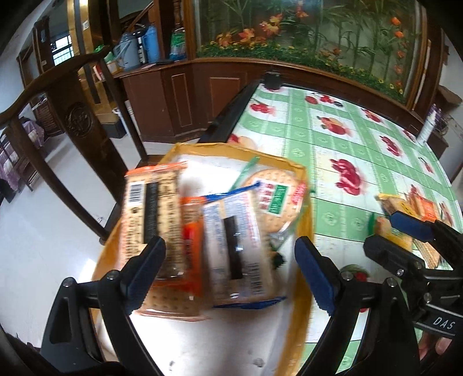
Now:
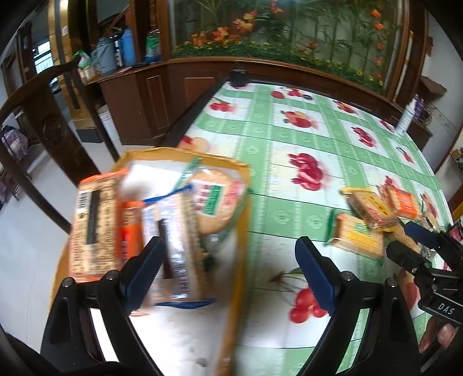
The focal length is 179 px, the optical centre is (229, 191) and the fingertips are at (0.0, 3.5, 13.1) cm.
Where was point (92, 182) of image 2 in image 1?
[145, 174]
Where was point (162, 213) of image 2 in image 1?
[230, 210]
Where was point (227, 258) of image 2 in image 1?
[289, 257]
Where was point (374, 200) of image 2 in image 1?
[405, 206]
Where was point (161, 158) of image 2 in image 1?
[215, 154]
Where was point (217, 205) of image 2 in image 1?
[282, 205]
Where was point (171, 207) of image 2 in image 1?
[241, 205]
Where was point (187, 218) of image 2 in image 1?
[258, 216]
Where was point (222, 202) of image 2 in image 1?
[288, 201]
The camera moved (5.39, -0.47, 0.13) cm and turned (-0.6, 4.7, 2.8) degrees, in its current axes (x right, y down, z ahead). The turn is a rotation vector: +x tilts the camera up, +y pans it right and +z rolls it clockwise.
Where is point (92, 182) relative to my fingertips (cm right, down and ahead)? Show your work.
In image 1: (145, 174)
Lens distortion: too large to triangulate
Estimated depth ≈ 15.2 cm
Right of the camera ≈ -14.9 cm
Down from the camera ≈ -0.9 cm
From the fingertips = (right, down, depth) - fingertips = (-14.9, -0.9, 15.2) - (0.0, 3.5, 13.1) = (-14.9, -4.4, 2.1) cm
Between the fingers? no
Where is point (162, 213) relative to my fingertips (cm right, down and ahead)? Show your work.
In image 1: (230, 210)
Lens distortion: too large to triangulate
Estimated depth ≈ 16.7 cm
Right of the camera ≈ -6.6 cm
Down from the camera ≈ 2.2 cm
From the fingertips = (right, down, depth) - fingertips = (-6.6, 2.2, 16.7) - (0.0, 3.5, 13.1) = (-6.6, -1.3, 3.6) cm
Between the fingers? no
